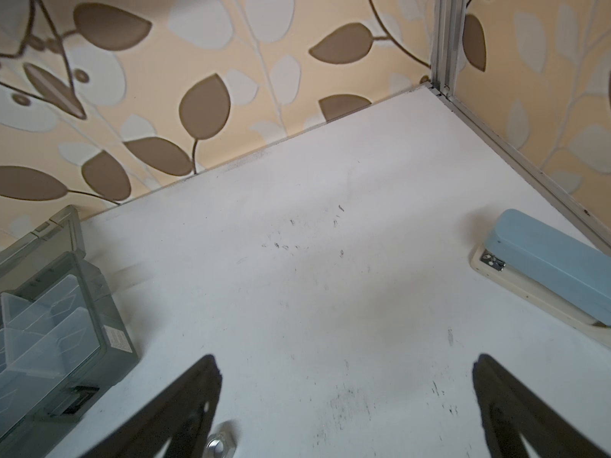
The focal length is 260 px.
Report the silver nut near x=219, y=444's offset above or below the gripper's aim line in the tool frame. In the tool frame, the up-or-down offset from the tool line to the silver nut near x=219, y=444 is 0.179m down.
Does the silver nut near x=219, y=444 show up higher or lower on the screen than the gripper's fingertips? In the picture, the silver nut near x=219, y=444 appears lower than the gripper's fingertips.
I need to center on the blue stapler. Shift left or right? Measured against the claw, the blue stapler lies right.
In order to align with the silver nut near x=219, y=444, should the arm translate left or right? With the gripper as reference, the silver nut near x=219, y=444 sits to the left.
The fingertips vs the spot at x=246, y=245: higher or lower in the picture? The fingertips are lower in the picture.
